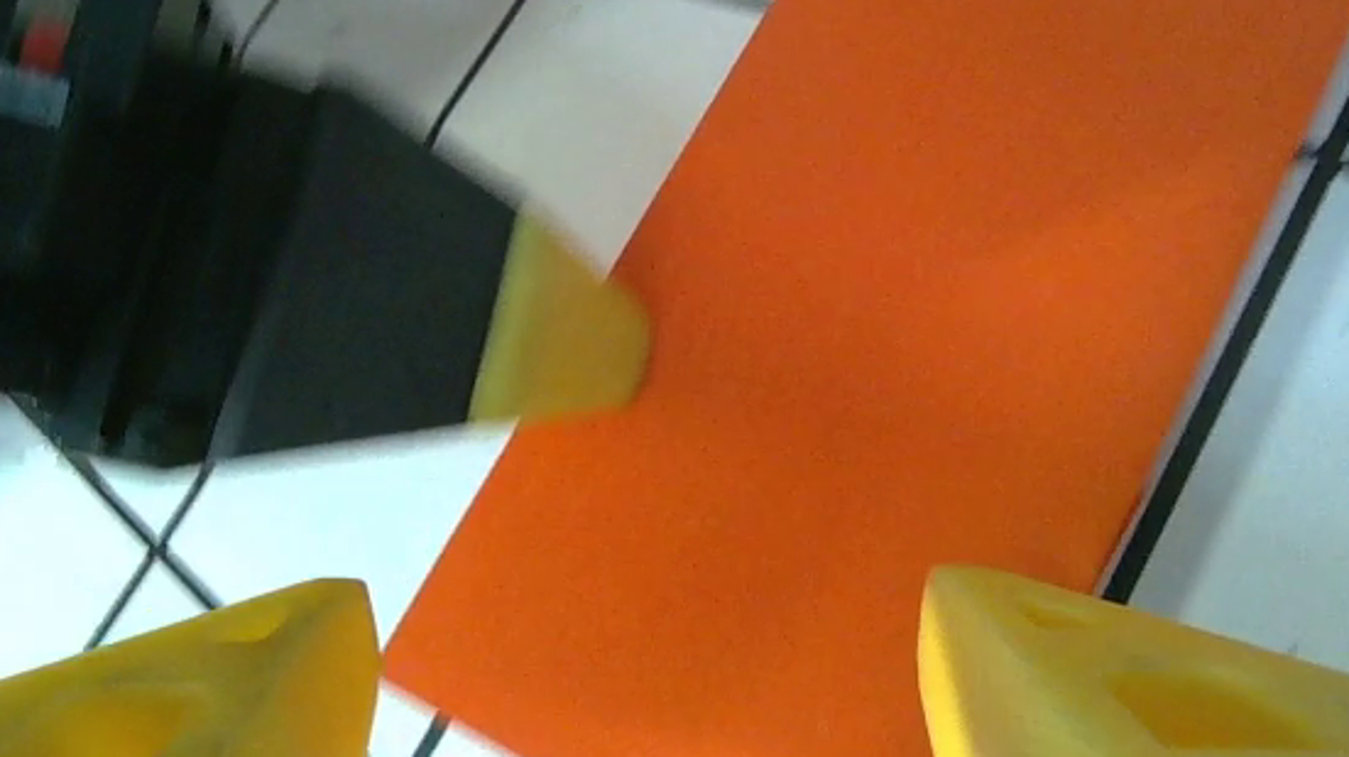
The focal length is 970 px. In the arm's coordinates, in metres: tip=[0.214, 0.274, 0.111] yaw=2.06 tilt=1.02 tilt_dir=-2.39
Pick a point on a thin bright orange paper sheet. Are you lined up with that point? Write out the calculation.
Thin bright orange paper sheet: at (934, 260)
Going straight down, the gripper lands at: (846, 695)
Error right in the picture ≈ 0.028 m
Error up in the picture ≈ 0.072 m
Picture right, in the arm's axes = (cos(yaw), sin(yaw)) = (cos(2.06), sin(2.06)) = (-0.470, 0.883)
Picture up, in the arm's axes = (-sin(yaw), cos(yaw)) = (-0.883, -0.470)
Move = error right × picture right + error up × picture up = 0.028 × (-0.470, 0.883) + 0.072 × (-0.883, -0.470) = (-0.077, -0.009) m
Goal = tip + move = (0.214, 0.274) + (-0.077, -0.009) = (0.137, 0.265) m
Length of the move = √((-0.077)² + (-0.009)²) = 0.078 m
Lined up (within 0.02 m)? 0.078 ≥ 0.02, so no
